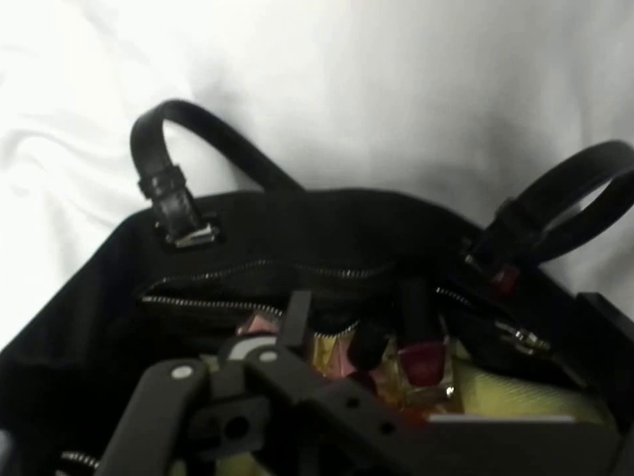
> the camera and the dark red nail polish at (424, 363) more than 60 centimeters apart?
no
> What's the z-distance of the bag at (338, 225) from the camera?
20.4 centimeters
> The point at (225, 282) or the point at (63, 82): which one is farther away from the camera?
the point at (63, 82)
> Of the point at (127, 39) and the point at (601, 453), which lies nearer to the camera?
the point at (601, 453)
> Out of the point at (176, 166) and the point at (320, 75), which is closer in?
the point at (176, 166)
